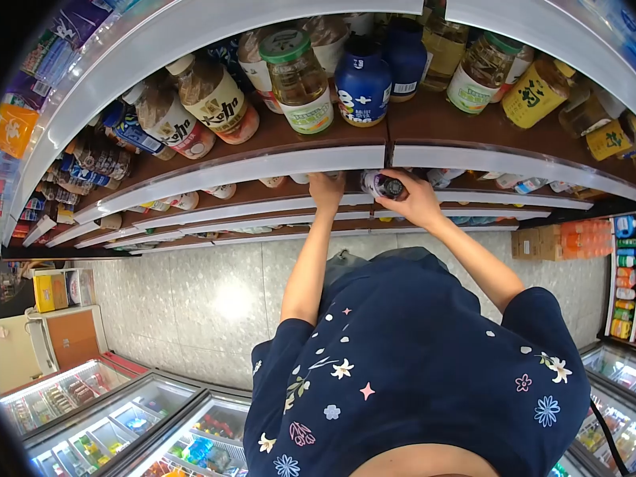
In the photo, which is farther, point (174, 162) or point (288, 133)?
point (174, 162)

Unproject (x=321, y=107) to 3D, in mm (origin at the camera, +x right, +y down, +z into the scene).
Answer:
(0, -153, 256)

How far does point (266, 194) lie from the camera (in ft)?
2.234

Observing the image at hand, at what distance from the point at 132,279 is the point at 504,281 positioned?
2.783m

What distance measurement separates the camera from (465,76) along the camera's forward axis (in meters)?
0.217

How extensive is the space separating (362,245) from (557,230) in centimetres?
116.3

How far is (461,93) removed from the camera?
24.7cm

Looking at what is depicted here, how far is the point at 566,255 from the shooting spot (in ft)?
2.486

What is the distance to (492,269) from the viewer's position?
12.30 inches

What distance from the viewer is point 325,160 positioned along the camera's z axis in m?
0.479

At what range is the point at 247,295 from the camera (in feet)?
5.245

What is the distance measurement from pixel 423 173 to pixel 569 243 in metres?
1.033

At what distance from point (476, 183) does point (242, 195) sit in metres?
0.679

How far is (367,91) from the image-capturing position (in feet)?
0.761

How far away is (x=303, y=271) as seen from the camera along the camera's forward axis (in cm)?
41.8

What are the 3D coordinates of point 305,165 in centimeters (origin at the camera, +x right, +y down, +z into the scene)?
(-2.7, -15.2, 49.4)

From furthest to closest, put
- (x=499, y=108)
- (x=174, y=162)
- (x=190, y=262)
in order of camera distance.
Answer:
(x=190, y=262)
(x=174, y=162)
(x=499, y=108)

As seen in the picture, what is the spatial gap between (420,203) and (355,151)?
0.555ft

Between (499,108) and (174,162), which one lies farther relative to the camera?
(174,162)

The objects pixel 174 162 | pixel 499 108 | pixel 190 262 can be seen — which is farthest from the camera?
pixel 190 262

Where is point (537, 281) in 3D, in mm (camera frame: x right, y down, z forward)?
(1614, 289, 1229)

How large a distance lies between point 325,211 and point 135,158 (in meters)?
0.430
